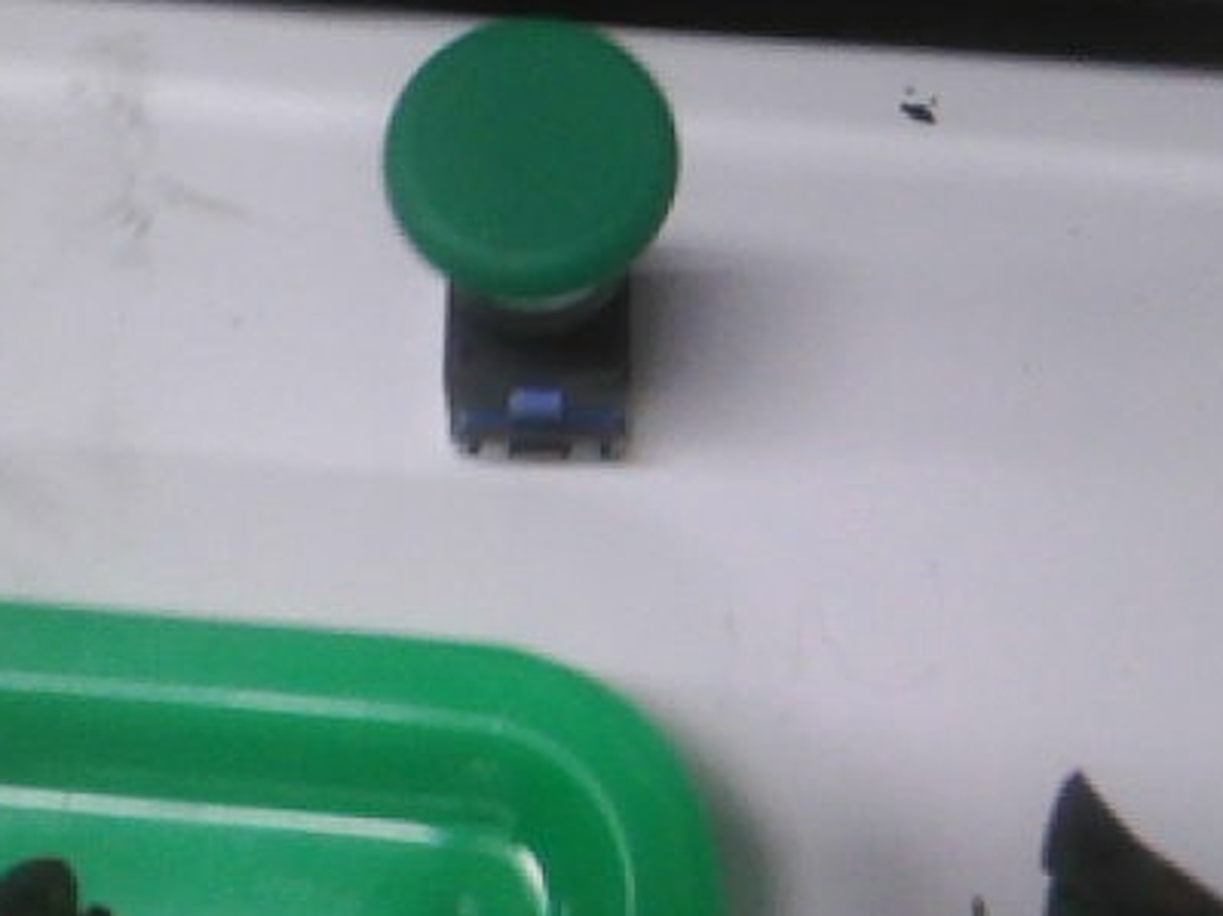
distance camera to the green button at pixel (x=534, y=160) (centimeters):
19.4
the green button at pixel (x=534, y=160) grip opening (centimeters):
3.7
